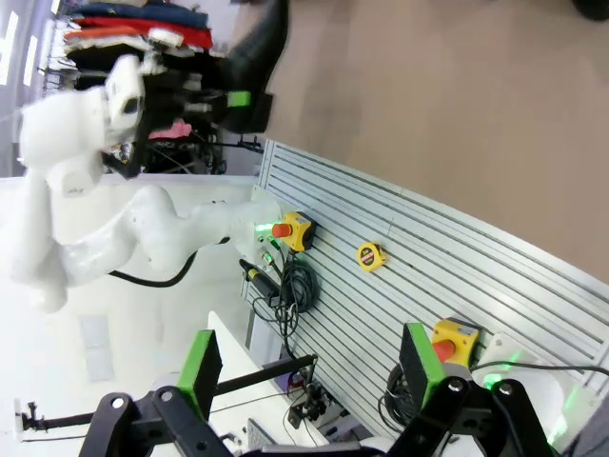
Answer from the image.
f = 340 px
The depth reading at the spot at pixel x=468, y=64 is 397 mm.
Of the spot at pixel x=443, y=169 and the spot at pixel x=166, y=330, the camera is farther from the spot at pixel x=166, y=330.
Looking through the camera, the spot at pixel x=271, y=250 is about 949 mm away.
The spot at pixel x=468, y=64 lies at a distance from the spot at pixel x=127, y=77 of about 446 mm.
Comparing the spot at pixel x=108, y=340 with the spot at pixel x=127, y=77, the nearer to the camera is the spot at pixel x=127, y=77.
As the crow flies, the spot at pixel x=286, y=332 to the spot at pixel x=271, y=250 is 247 mm.
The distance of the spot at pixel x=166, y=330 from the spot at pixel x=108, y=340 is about 417 mm.
